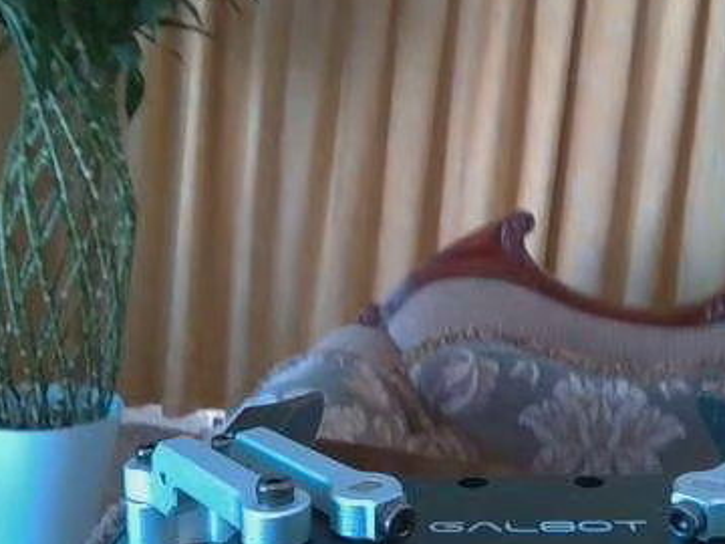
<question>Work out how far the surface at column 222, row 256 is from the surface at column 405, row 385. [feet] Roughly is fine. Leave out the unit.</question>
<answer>4</answer>
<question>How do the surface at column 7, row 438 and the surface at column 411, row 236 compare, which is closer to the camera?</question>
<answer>surface at column 7, row 438</answer>
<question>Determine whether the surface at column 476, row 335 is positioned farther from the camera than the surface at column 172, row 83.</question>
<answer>Nope.</answer>
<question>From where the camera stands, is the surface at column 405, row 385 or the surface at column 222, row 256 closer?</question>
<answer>surface at column 405, row 385</answer>
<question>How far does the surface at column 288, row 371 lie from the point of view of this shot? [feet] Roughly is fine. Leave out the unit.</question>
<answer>5</answer>
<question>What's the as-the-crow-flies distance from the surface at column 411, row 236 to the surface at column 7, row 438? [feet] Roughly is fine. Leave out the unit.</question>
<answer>4</answer>
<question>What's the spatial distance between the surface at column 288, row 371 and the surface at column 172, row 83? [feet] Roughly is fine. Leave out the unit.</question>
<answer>4</answer>
